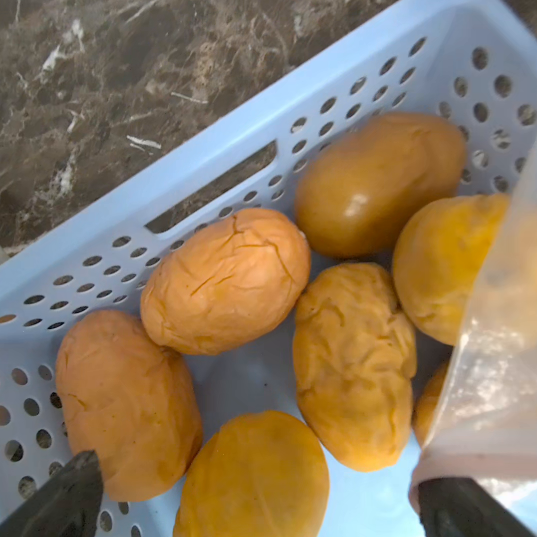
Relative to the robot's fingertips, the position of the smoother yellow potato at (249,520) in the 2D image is lower.
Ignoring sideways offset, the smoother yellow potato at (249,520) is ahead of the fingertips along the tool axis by 1.4 cm.
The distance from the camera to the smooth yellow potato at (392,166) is 14.2 cm.
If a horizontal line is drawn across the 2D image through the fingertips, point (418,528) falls below it.
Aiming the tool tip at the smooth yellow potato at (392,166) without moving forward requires 5.6 cm to the right and 6.3 cm up.
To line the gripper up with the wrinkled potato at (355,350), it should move 4.0 cm to the right and 0.0 cm up.
